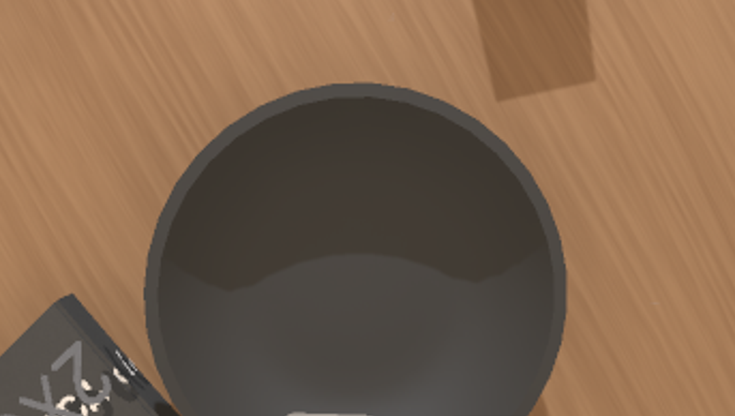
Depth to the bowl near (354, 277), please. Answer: 7.7 in
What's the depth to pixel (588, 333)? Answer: 8.0 in
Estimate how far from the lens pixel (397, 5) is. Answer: 7.8 in
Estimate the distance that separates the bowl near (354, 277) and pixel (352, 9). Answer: 2.5 in
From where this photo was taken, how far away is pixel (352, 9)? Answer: 7.8 in
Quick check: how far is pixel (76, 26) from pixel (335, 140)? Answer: 2.7 in
